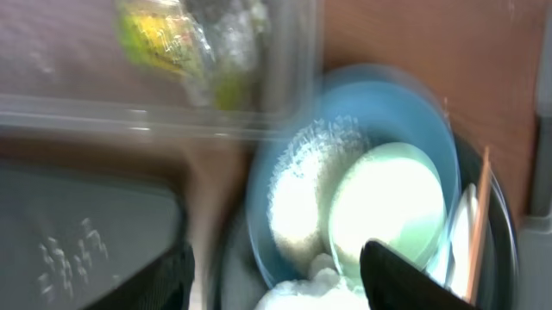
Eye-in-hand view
[INFO] distance, fingertips to the light blue bowl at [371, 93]: 0.210m
